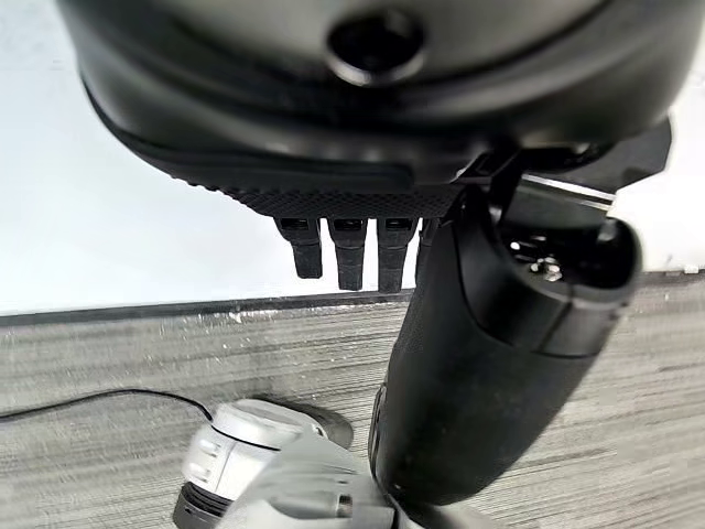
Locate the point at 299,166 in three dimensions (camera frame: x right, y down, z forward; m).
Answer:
(-0.012, -0.020, 0.059)

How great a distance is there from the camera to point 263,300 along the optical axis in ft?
1.787

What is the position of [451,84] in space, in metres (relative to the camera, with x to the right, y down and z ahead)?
(0.011, -0.026, 0.044)

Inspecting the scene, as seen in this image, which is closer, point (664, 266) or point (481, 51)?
point (481, 51)

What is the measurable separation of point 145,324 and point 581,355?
24.30 inches

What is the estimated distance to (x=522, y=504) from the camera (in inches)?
23.93

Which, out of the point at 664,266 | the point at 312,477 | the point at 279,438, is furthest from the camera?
the point at 664,266

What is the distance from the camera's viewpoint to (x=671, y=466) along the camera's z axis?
677mm

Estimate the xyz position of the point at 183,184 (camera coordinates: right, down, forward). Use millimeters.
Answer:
(-212, -107, 380)

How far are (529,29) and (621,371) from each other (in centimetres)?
84.2

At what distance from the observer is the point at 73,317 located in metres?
0.516

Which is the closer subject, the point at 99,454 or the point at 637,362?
the point at 99,454

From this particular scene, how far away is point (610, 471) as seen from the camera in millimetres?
650

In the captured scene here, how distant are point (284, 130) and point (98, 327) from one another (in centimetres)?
63.2

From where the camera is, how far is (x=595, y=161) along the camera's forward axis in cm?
5.9

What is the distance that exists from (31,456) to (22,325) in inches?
7.80

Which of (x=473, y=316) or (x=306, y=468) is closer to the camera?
(x=473, y=316)

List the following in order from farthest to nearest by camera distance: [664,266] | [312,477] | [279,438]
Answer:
[664,266]
[279,438]
[312,477]

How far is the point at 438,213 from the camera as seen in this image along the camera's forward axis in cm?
8.8

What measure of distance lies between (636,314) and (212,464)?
0.820 m

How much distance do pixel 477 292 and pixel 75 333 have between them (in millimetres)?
662

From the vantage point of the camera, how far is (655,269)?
630 millimetres

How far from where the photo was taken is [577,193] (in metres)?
0.062
